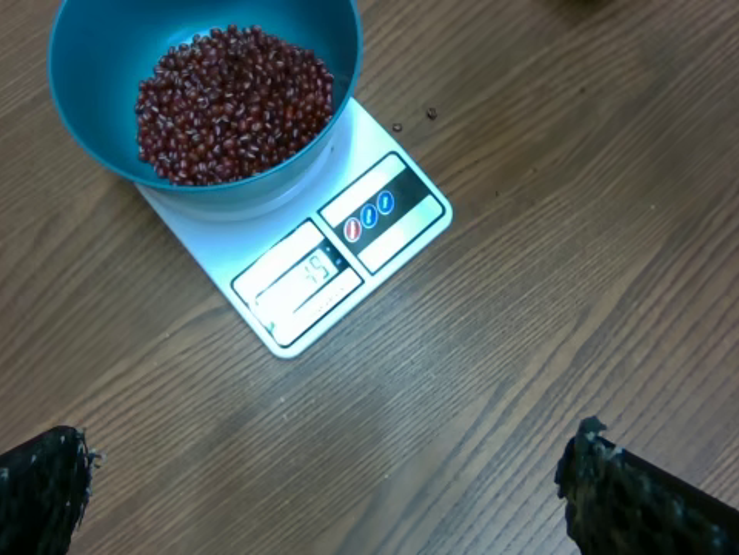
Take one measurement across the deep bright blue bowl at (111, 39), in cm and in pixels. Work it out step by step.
Real size ≈ 16.0 cm
Edge pixels: (53, 97), (350, 97)
Apparent size = 350 - 53 = 297 px
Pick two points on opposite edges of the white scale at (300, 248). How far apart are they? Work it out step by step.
Real size ≈ 15.2 cm
Edge pixels: (211, 277), (386, 133)
Apparent size = √((386 - 211)² + (277 - 133)²) = 227 px
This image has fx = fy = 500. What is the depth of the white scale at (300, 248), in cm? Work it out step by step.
Distance from the camera = focal length × real size / apparent size = 500 × 15.2 / 227 = 33.5 cm
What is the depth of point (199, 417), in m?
0.32
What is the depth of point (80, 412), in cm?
32.6
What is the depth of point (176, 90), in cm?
32.0
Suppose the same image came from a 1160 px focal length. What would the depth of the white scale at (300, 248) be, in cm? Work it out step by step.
Distance from the camera = focal length × real size / apparent size = 1160 × 15.2 / 227 = 77.7 cm
